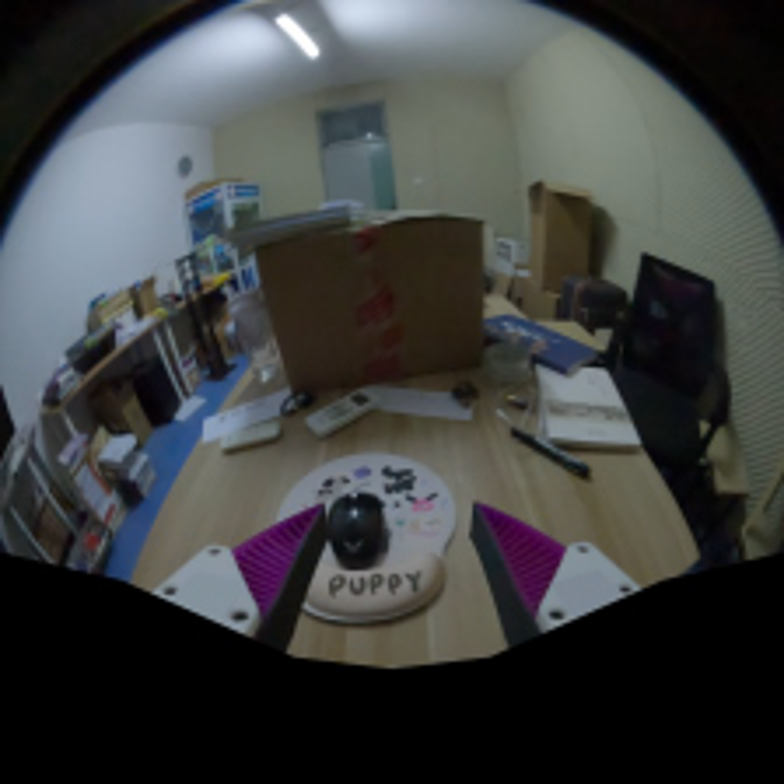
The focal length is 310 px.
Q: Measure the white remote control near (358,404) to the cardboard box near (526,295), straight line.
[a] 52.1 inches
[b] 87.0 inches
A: [b]
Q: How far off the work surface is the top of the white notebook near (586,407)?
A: 0.7 inches
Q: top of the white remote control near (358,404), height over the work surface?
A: 0.7 inches
